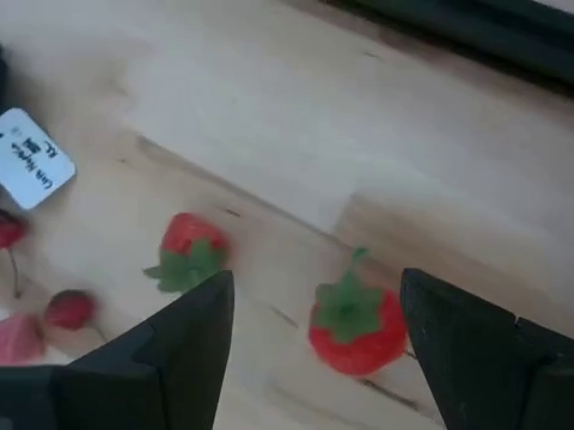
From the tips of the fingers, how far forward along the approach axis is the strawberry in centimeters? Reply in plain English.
To be level with the strawberry, the gripper must still advance 5.4 cm.
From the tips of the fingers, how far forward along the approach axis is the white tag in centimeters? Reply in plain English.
To be level with the white tag, the gripper must still advance 11.3 cm.
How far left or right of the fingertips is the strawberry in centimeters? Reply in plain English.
In the left-right direction, the strawberry is displaced from the claw by 5.1 cm left.
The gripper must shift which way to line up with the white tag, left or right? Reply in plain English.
Measured against the claw, the white tag lies left.
